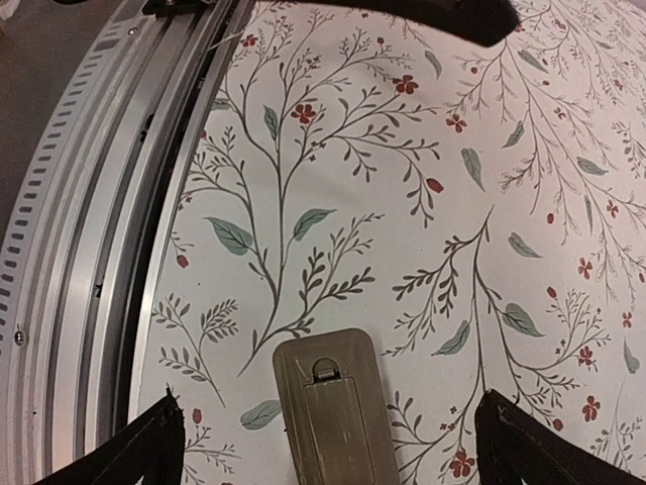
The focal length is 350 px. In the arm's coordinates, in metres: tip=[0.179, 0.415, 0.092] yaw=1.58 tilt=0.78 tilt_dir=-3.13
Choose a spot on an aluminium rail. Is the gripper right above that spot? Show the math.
Aluminium rail: at (91, 253)
Where the gripper would land: (328, 397)
Offset right in the picture: about -0.152 m
Offset up in the picture: about 0.076 m
Picture right, in the arm's axes = (cos(yaw), sin(yaw)) = (cos(1.58), sin(1.58)) = (-0.009, 1.000)
Picture up, in the arm's axes = (-sin(yaw), cos(yaw)) = (-1.000, -0.009)
Move = offset right * picture right + offset up * picture up = -0.152 * (-0.009, 1.000) + 0.076 * (-1.000, -0.009) = (-0.075, -0.153) m
Target = tip + move = (0.179, 0.415) + (-0.075, -0.153) = (0.104, 0.262) m
Distance to move = sqrt((-0.075)^2 + (-0.153)^2) = 0.170 m
Lined up (within 0.02 m)? 0.170 >= 0.02, so no
